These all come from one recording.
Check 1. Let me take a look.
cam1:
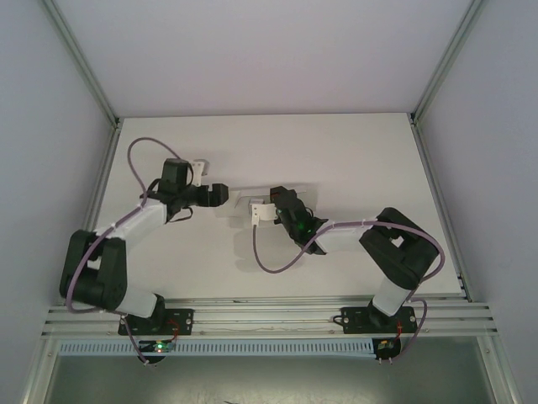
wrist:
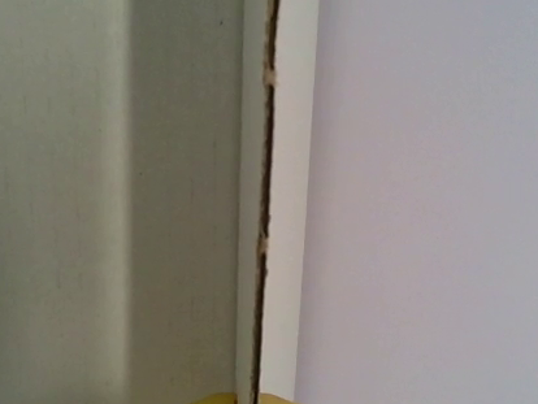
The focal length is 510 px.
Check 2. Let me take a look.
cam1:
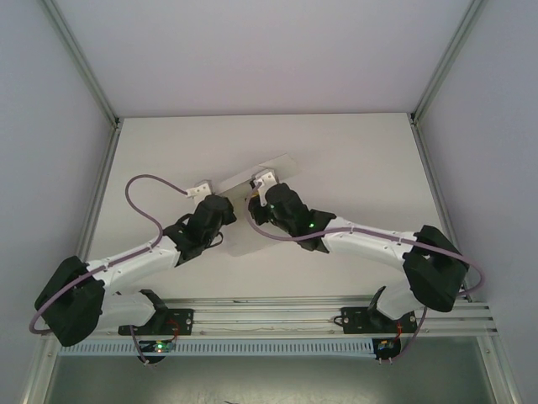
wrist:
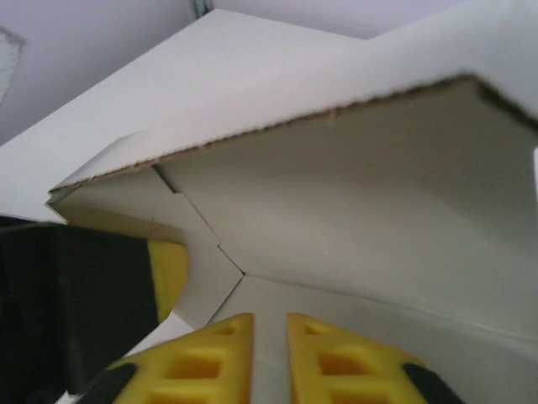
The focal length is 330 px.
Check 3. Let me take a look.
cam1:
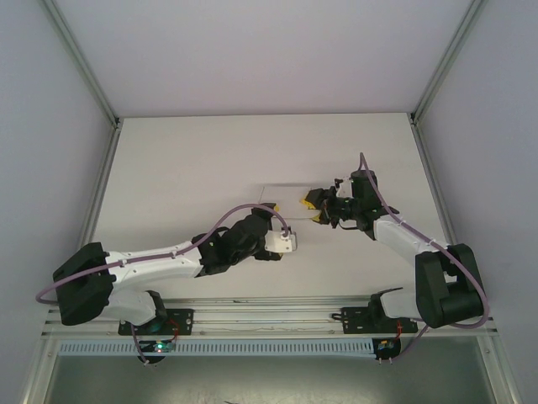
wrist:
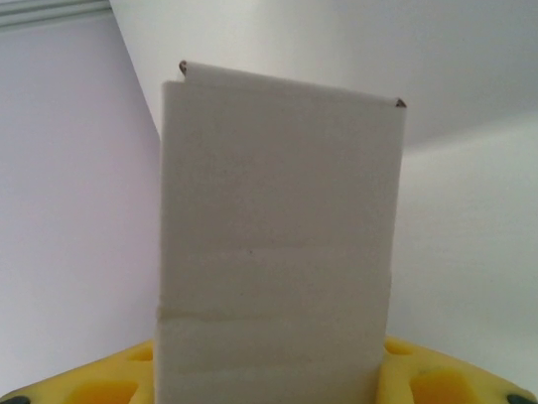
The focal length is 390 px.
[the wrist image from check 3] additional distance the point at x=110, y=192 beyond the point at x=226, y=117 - 69.8 centimeters
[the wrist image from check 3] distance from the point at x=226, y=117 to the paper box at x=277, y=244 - 2.2 centimeters
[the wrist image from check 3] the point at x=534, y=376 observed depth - 17.2 centimeters
